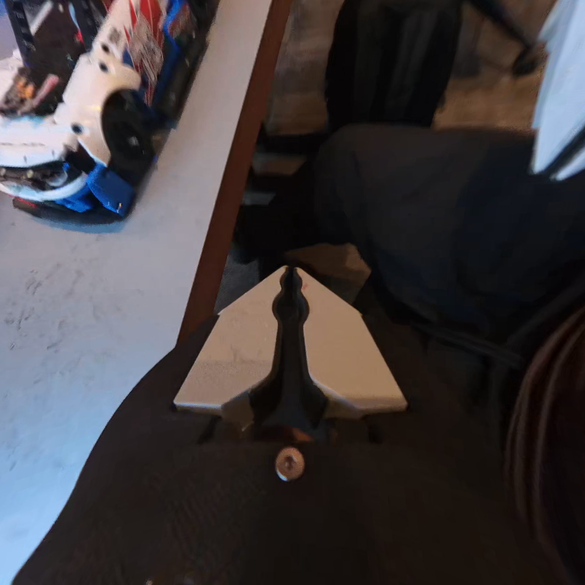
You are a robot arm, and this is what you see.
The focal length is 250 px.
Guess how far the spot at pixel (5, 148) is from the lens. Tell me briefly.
Maybe 170 mm.
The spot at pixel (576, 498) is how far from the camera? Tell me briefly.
Close to 130 mm.
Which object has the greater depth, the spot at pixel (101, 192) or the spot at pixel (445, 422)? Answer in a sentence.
The spot at pixel (101, 192) is further away.
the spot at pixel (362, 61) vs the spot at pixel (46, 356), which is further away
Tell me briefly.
Probably the spot at pixel (362, 61).
